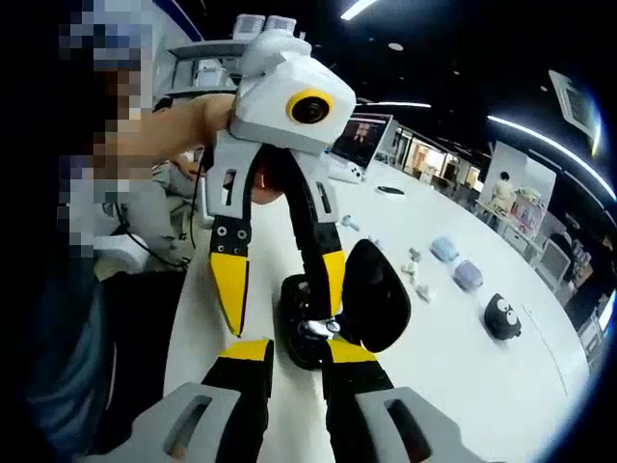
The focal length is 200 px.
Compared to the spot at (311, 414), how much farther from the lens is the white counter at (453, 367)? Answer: 0.030 meters
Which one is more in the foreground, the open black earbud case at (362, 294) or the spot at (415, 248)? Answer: The open black earbud case at (362, 294)
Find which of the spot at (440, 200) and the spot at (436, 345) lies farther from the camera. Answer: The spot at (440, 200)
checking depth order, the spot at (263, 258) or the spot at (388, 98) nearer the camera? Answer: The spot at (263, 258)
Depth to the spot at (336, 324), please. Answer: 0.144 meters
